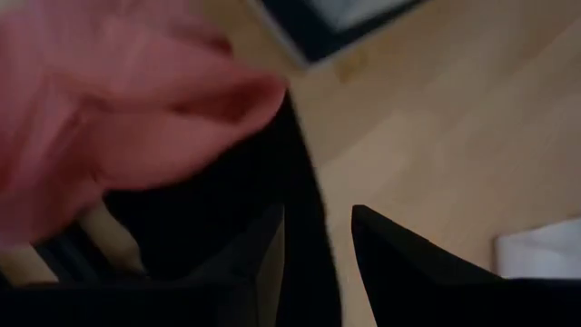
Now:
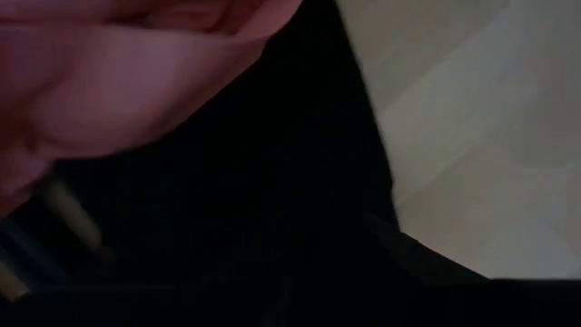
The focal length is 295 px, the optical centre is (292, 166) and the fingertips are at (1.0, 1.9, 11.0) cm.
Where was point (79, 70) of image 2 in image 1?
[140, 135]
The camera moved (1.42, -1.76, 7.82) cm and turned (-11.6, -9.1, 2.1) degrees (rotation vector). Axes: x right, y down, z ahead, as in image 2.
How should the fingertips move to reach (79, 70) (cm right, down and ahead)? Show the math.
In image 1: (140, 135)
Lens distortion: small
Without the rotation = (140, 135) rotated by (11.6, 9.1, -2.1) degrees = (189, 81)
Parallax in x = 189 - 79 = 110 px
Pixels from centre = 189 - 292 = -103 px
Depth = (focal length · move right - pixels from centre · move ahead) / parallax = (295 · 1.42 - (-103) · 7.82) / 110 = (418.9 - (-805.46)) / 110 = 1224.36 / 110 = 11.1 cm
Right of the camera ≈ -8.2 cm
Down from the camera ≈ -3.7 cm
From the fingertips = (right, down, depth) - fingertips = (-8.2, -3.7, 11.1) - (1.0, 1.9, 11.0) = (-9.2, -5.6, 0.1) cm
Between the fingers? no
